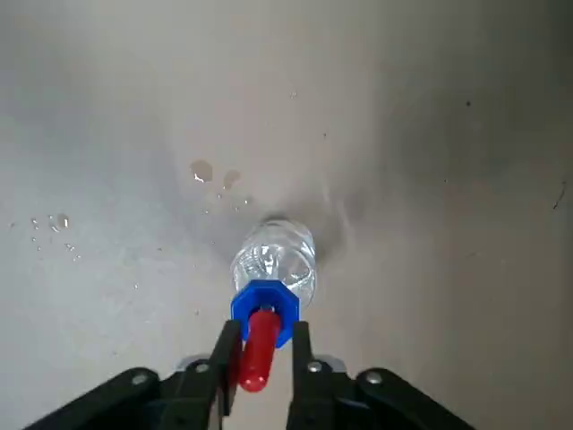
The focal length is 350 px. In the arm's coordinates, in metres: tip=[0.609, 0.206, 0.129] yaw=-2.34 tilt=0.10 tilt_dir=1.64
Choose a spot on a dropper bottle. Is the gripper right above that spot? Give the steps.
Dropper bottle: at (272, 260)
Going straight down, the gripper lands at: (268, 337)
Offset right in the picture ≈ -0.005 m
Offset up in the picture ≈ 0.019 m
Picture right, in the arm's axes = (cos(yaw), sin(yaw)) = (cos(-2.34), sin(-2.34)) = (-0.696, -0.718)
Picture up, in the arm's axes = (-sin(yaw), cos(yaw)) = (0.718, -0.696)
Move = offset right × picture right + offset up × picture up = -0.005 × (-0.696, -0.718) + 0.019 × (0.718, -0.696) = (0.017, -0.010) m
Target = tip + move = (0.609, 0.206) + (0.017, -0.010) = (0.626, 0.196) m
Length of the move = √(0.017² + (-0.010)²) = 0.01972 m
Lined up (within 0.02 m)? 0.01972 < 0.02, so yes
